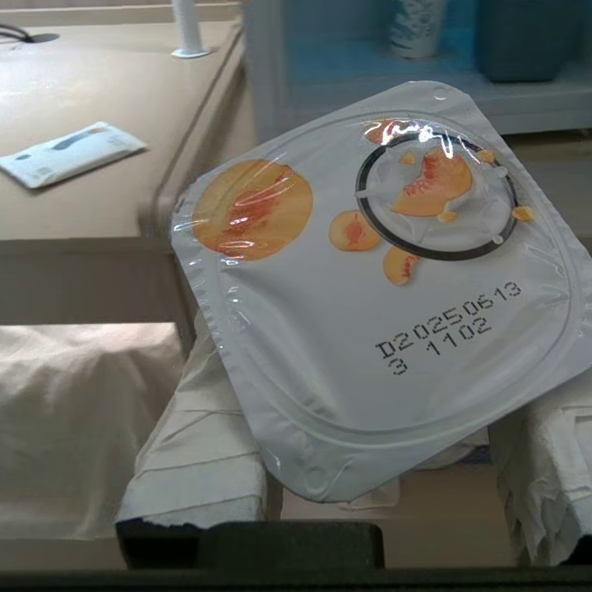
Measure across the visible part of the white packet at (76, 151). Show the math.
True size: about 12.0 cm
Edges: (11, 174), (130, 134)
Size in the image = sqrt((130 - 11)^2 + (174 - 134)^2) = 126 px
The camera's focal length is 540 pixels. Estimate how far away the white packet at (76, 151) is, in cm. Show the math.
Distance = focal length * true size / size in the image = 540 * 12.0 / 126 = 51.4 cm
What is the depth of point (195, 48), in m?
0.784
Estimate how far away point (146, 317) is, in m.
0.495
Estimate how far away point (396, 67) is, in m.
0.559
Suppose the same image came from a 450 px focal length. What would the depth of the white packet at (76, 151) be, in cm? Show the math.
Distance = focal length * true size / size in the image = 450 * 12.0 / 126 = 42.9 cm
